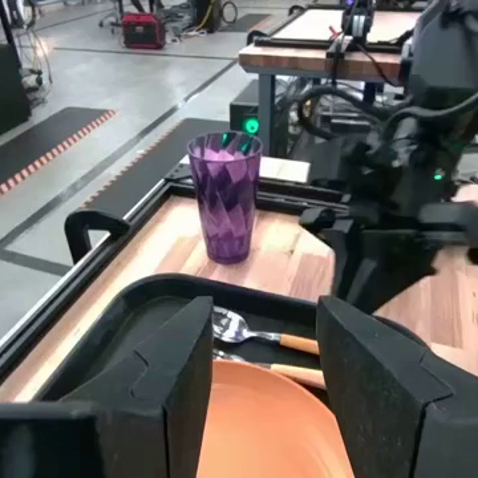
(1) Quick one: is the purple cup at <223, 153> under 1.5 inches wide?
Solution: No
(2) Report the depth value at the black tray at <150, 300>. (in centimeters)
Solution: The black tray at <150, 300> sits 52.5 centimeters from the camera.
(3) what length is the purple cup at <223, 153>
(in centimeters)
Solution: The longest visible dimension of the purple cup at <223, 153> is 17.0 centimeters.
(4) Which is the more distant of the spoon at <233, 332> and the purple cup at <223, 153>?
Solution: Of the spoon at <233, 332> and the purple cup at <223, 153>, the camera is farther from the purple cup.
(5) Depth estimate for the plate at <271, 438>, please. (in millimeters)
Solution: The camera is separated from the plate at <271, 438> by 372 millimeters.
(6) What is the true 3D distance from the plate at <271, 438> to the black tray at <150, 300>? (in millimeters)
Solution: As the crow flies, the plate at <271, 438> to the black tray at <150, 300> is 226 millimeters.
